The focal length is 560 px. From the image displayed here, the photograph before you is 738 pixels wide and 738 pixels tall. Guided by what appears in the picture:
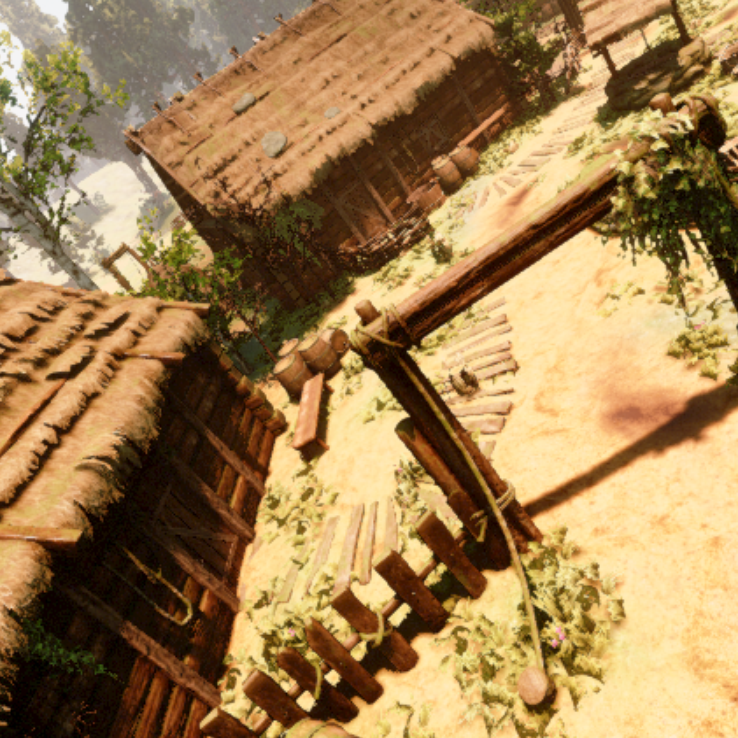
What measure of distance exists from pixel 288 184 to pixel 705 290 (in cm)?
1328

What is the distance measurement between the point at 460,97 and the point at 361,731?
65.6ft

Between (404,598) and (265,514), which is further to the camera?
(265,514)

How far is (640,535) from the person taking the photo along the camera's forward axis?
21.2ft

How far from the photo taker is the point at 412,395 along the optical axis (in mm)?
5865

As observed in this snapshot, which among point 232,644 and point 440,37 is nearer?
point 232,644

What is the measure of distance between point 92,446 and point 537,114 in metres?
18.4

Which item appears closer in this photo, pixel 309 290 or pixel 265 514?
pixel 265 514

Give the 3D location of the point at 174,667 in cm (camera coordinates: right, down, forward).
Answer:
(-262, 396, 787)

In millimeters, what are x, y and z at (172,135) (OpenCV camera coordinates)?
(-7028, -8379, 19246)

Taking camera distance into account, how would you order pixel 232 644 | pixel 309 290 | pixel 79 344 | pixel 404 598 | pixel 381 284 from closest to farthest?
1. pixel 404 598
2. pixel 232 644
3. pixel 79 344
4. pixel 381 284
5. pixel 309 290

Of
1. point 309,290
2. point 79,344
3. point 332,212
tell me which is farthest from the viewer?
point 332,212

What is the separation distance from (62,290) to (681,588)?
1183 cm

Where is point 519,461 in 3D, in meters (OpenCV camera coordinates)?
(2.15, 1.29, 8.22)

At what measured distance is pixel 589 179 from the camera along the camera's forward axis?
197 inches

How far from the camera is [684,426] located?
7114 millimetres

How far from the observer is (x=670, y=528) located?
6337mm

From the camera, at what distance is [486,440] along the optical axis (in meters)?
9.03

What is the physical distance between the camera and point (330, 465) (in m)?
10.9

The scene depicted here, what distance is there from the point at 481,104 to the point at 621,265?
13.3m

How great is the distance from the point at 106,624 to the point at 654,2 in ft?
55.2

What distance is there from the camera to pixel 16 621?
637cm

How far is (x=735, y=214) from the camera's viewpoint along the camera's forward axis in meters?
5.37
